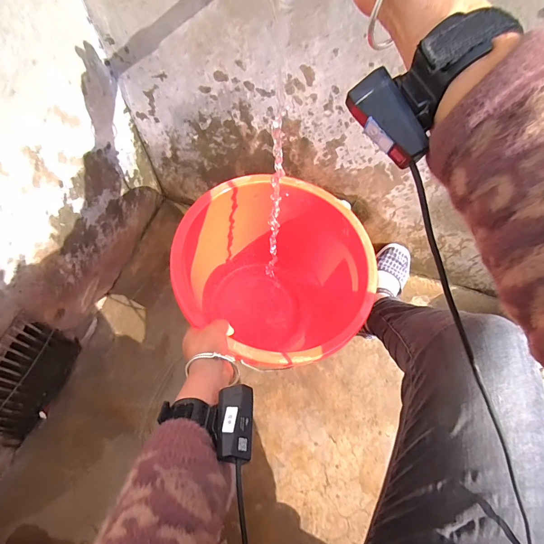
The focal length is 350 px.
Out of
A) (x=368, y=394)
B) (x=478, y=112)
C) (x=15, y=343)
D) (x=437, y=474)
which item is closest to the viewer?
(x=478, y=112)

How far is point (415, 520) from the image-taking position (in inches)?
14.70

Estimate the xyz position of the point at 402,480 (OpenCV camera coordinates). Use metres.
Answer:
(0.150, 0.241, 0.403)

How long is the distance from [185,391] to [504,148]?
35.0 cm

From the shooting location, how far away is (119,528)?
263mm

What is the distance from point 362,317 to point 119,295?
24.29 inches

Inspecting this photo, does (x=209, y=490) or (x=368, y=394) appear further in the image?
(x=368, y=394)

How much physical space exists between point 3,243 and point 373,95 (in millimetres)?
601

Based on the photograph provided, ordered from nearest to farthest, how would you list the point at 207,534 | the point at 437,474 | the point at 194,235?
the point at 207,534 → the point at 437,474 → the point at 194,235

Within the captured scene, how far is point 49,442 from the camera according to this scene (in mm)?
730

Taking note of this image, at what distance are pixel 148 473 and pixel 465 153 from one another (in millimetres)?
345

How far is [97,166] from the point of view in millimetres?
711

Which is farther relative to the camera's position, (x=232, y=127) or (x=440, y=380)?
(x=232, y=127)

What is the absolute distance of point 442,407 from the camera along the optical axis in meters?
0.383

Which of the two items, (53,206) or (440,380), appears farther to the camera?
(53,206)

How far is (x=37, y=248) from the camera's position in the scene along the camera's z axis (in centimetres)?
63.1

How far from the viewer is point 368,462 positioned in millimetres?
694

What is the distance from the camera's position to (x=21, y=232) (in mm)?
591

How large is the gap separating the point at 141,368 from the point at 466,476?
2.204 ft

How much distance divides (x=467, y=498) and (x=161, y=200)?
900 mm

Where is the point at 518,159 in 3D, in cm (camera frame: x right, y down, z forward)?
(13.8, -6.3, 19.5)

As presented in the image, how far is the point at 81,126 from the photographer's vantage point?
2.103 feet

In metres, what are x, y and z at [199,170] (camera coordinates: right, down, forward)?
(-0.172, -0.244, 0.835)
